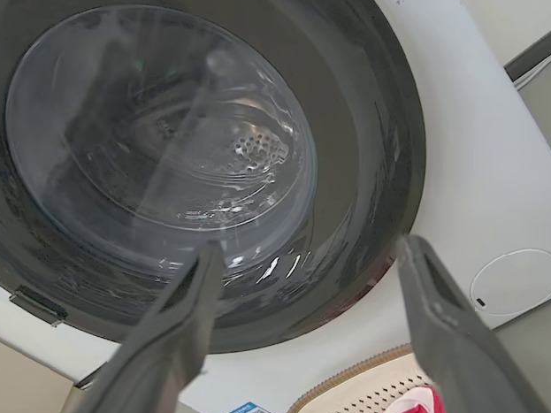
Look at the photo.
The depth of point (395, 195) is 40.3 centimeters.
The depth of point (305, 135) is 39.9 centimeters.
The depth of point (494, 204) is 44.7 centimeters.
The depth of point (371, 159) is 38.8 centimeters.
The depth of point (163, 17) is 35.8 centimeters.
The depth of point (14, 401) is 134.8 centimeters.
